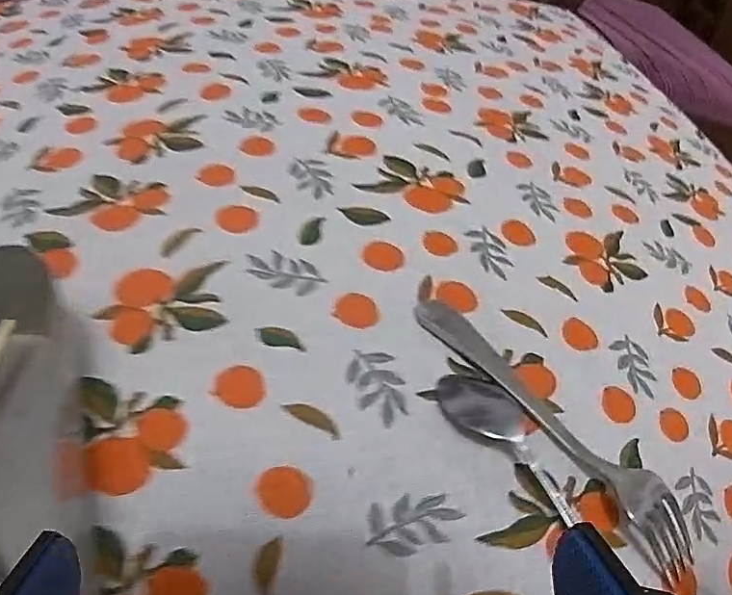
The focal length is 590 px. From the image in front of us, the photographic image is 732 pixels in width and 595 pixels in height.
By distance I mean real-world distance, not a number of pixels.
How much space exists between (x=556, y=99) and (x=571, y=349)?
28.1 centimetres

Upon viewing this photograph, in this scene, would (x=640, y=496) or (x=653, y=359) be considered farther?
(x=653, y=359)

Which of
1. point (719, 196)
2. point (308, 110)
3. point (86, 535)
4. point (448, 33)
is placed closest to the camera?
point (86, 535)

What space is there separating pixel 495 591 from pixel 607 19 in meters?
1.10

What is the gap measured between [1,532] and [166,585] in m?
0.07

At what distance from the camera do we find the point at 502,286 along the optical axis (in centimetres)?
30.4

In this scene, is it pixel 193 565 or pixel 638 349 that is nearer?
pixel 193 565

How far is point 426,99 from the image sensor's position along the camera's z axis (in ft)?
1.39

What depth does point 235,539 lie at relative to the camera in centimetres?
19.5

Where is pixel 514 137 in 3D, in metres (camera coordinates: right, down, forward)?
(0.108, -0.118, 0.411)

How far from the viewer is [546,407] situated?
0.25 meters

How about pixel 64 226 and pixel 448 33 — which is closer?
pixel 64 226

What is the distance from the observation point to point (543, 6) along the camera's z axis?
66.9cm

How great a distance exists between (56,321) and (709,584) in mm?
291

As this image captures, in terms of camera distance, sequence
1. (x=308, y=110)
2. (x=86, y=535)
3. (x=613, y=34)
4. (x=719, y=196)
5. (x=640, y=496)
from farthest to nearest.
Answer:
(x=613, y=34) > (x=719, y=196) > (x=308, y=110) > (x=640, y=496) > (x=86, y=535)

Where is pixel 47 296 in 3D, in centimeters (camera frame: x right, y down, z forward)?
(-12.3, -0.3, 20.7)

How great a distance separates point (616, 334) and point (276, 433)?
18.8cm

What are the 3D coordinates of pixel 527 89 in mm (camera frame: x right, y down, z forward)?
(139, -180, 474)

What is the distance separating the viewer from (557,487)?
0.757 ft

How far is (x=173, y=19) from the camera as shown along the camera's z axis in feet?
1.54

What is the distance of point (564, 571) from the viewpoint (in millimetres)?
105

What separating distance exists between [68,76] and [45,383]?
27.9 cm

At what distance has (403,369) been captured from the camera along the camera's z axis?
0.846 feet
